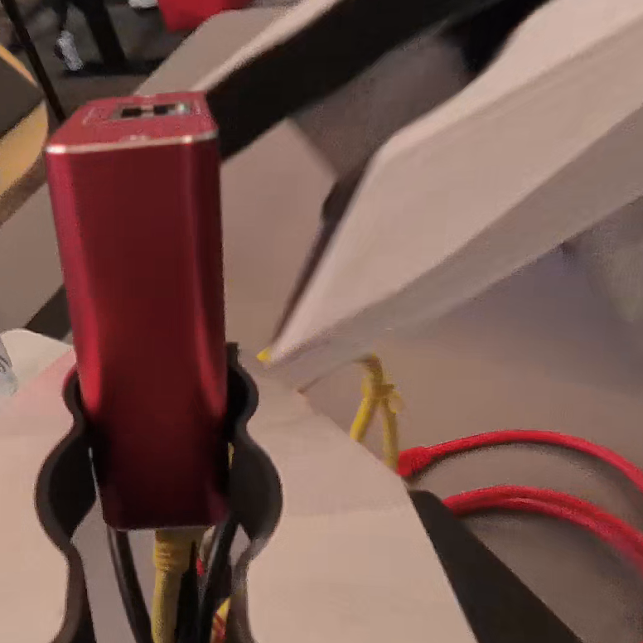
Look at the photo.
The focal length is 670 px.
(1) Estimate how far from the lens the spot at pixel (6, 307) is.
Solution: 0.535 m
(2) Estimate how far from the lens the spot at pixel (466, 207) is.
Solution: 0.080 m
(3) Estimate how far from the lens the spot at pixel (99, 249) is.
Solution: 0.089 m
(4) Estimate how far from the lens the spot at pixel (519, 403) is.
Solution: 0.382 m
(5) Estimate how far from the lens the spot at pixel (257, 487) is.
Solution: 0.097 m
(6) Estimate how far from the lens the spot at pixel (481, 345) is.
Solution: 0.414 m
